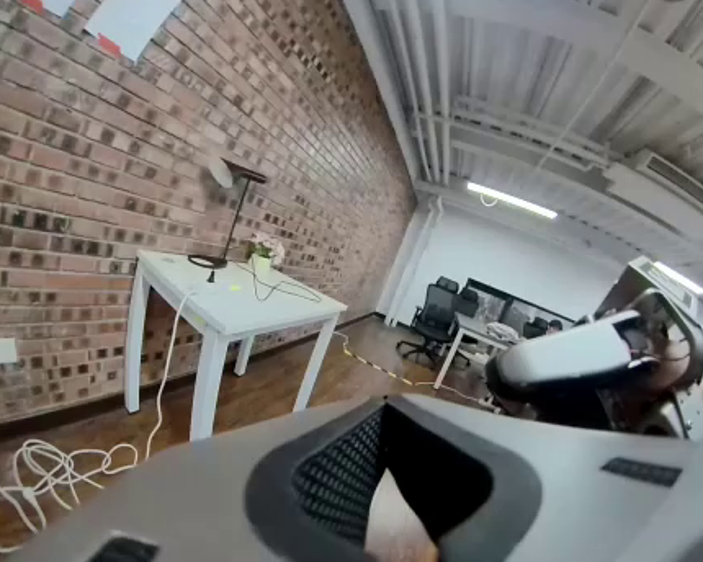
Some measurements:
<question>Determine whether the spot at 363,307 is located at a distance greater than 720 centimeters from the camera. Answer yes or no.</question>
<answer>no</answer>
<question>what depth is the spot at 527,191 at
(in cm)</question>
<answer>307.7</answer>
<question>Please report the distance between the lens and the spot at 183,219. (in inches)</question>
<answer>37.1</answer>
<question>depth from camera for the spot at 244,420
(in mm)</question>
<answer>1203</answer>
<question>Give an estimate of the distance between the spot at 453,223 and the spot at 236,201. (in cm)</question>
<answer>375.8</answer>
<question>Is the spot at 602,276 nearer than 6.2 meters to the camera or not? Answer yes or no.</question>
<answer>yes</answer>
